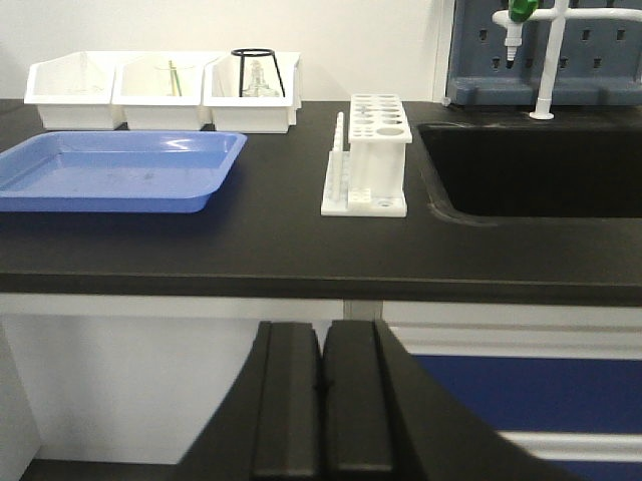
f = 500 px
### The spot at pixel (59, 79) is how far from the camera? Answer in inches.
37.6 in

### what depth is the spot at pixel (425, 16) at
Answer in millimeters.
1055 mm

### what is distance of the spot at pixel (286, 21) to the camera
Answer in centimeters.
107.2 cm

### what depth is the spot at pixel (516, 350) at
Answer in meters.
0.516 m

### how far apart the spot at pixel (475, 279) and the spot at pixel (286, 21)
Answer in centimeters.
81.3 cm

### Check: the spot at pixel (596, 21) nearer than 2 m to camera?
yep

